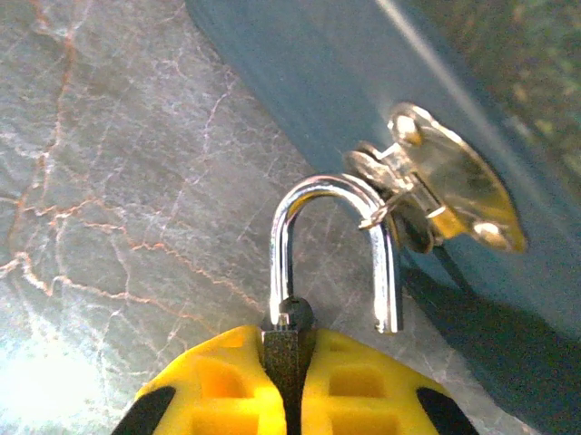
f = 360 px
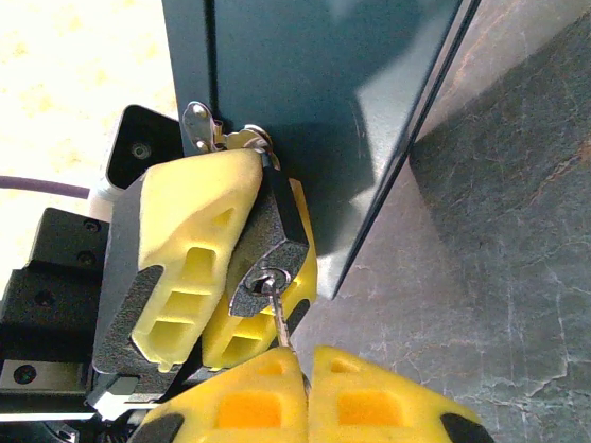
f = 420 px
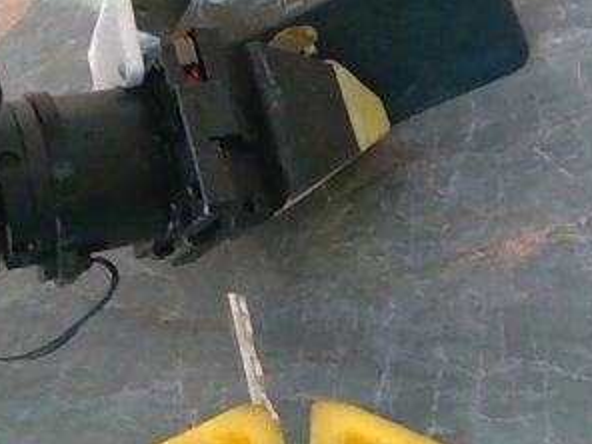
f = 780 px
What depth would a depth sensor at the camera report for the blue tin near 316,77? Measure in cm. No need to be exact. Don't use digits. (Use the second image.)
Ten centimetres.
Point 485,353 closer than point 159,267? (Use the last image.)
Yep.
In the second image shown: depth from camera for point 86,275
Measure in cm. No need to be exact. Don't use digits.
Fifteen centimetres.
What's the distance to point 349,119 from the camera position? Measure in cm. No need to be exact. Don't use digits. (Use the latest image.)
Twenty-nine centimetres.
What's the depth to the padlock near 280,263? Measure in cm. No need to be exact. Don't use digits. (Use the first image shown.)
Eight centimetres.
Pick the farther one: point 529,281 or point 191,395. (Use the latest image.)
Point 191,395.
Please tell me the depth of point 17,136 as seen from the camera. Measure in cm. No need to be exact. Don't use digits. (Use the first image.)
Ten centimetres.
